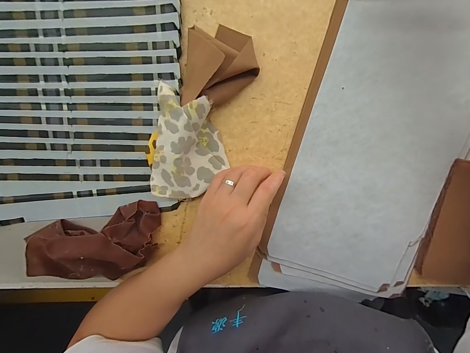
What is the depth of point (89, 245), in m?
0.255
